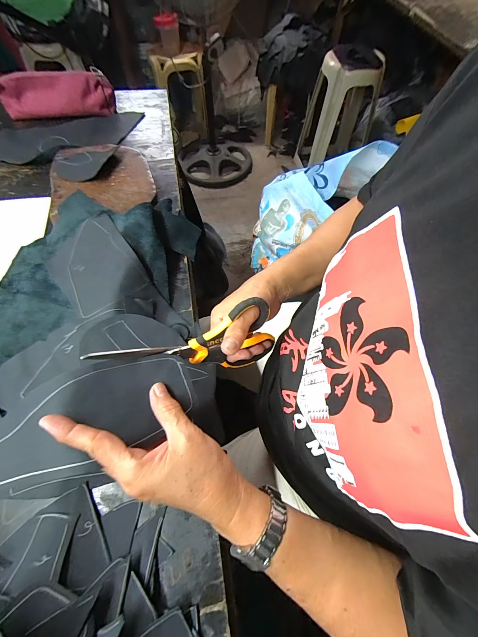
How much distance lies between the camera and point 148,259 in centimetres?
39.2

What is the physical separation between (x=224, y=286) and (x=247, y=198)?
0.746m

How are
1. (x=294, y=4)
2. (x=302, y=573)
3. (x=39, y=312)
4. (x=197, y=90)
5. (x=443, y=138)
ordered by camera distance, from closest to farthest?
(x=443, y=138), (x=302, y=573), (x=39, y=312), (x=294, y=4), (x=197, y=90)

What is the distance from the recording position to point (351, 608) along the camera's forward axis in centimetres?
19.6

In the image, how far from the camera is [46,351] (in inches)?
13.06

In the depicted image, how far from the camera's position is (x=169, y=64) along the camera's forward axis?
1502 millimetres

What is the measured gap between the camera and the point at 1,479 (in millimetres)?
213

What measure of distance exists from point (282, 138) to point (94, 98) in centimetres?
160.2

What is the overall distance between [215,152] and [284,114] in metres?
0.533

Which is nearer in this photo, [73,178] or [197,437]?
[197,437]

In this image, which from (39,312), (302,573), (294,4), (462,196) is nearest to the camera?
(462,196)

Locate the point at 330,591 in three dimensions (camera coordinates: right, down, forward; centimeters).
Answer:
(7.1, 21.3, 20.3)

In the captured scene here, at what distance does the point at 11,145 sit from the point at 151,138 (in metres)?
0.281

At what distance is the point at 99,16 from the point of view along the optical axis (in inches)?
54.51

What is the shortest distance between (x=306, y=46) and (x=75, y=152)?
1.414m

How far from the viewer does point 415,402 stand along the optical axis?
15.6 centimetres

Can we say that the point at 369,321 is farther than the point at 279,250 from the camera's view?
No

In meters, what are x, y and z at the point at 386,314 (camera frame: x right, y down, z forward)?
(0.103, -0.003, 0.183)

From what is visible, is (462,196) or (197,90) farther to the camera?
(197,90)

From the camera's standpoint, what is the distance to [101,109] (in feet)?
2.071

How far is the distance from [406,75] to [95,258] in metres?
1.925

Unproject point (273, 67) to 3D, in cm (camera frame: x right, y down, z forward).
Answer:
(18.1, -129.5, 139.8)

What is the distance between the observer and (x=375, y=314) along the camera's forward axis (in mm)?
191
